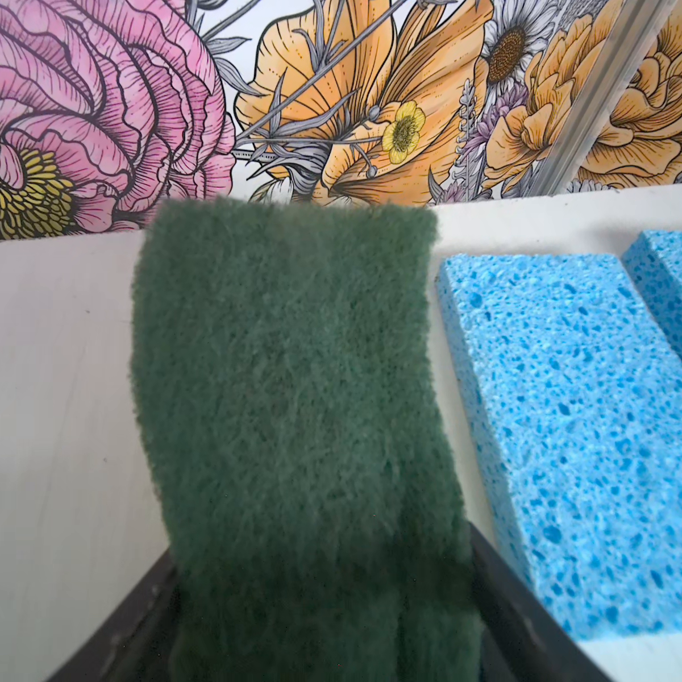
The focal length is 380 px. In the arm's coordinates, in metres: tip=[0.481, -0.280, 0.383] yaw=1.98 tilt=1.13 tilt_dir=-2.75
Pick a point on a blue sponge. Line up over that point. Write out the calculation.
Blue sponge: at (641, 533)
Where the gripper would land: (325, 564)
Offset right in the image ≈ 0.084 m
Offset up in the image ≈ 0.004 m
Image right, in the arm's axes = (cos(yaw), sin(yaw)) = (cos(1.98), sin(1.98)) = (-0.398, 0.917)
Image up, in the arm's axes = (-sin(yaw), cos(yaw)) = (-0.917, -0.398)
Move = offset right · image right + offset up · image up = 0.084 · (-0.398, 0.917) + 0.004 · (-0.917, -0.398) = (-0.037, 0.075) m
Goal = tip + move = (0.481, -0.280) + (-0.037, 0.075) = (0.444, -0.205) m
Length of the move = √((-0.037)² + 0.075²) = 0.084 m
Lined up to begin with (within 0.02 m)? 0.084 ≥ 0.02, so no
